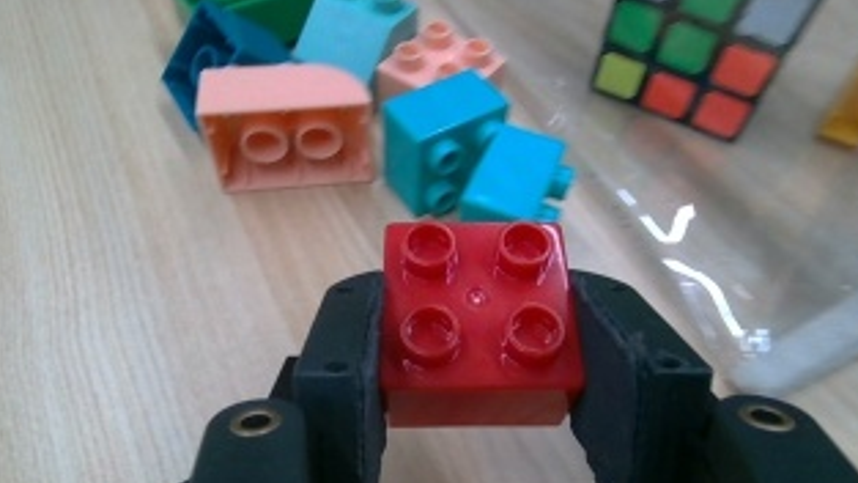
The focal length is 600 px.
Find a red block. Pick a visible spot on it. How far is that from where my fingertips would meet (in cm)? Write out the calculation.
Where the fingertips would meet: at (473, 312), depth ≈ 11.2 cm
Red block: at (478, 319), depth ≈ 9.4 cm
Forward = object depth − fingertip depth = 9.4 − 11.2 = -1.8 cm
Right of the fingertips ≈ -0.1 cm
Down from the fingertips ≈ 0.0 cm
Straight-line distance = √(forward² + right² + down²) = √((-1.8)² + (-0.1)² + 0.0²) = 1.8 cm
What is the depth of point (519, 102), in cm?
21.7
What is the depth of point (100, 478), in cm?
13.6
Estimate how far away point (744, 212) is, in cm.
19.1
